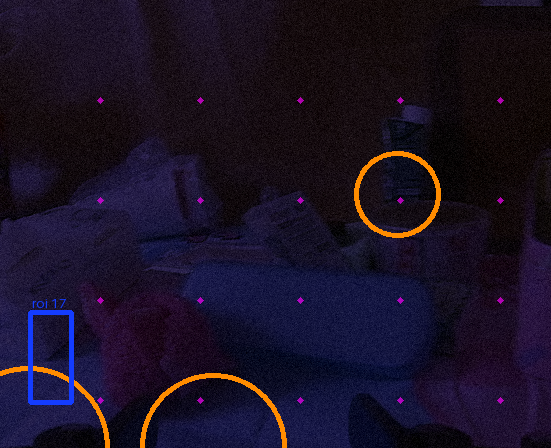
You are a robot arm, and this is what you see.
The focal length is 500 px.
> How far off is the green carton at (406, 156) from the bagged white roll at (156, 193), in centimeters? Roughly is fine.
27 centimetres
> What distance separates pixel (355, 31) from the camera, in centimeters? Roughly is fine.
54 centimetres
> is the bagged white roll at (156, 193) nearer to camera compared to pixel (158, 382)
nope
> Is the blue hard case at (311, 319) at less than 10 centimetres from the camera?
nope
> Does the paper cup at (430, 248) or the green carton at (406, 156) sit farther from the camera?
the green carton
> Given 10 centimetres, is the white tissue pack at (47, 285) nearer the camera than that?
nope
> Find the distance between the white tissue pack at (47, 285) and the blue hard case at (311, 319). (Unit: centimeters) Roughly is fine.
18 centimetres
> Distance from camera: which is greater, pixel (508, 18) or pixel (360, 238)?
pixel (508, 18)
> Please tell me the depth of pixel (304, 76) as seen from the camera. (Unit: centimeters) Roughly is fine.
57 centimetres
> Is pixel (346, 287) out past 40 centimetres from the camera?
nope
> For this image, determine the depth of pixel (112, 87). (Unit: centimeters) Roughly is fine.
65 centimetres
